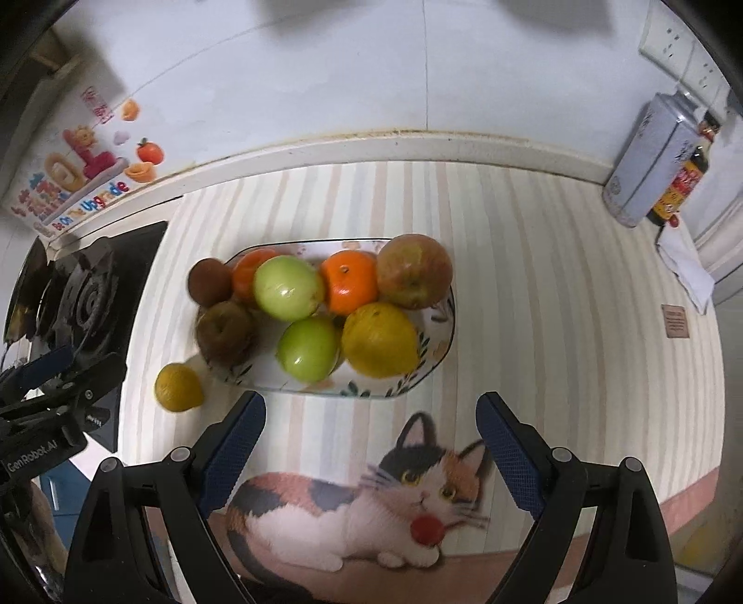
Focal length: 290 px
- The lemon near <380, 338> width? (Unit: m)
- ~0.061 metres
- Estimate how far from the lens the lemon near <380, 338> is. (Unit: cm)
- ~21.9 centimetres
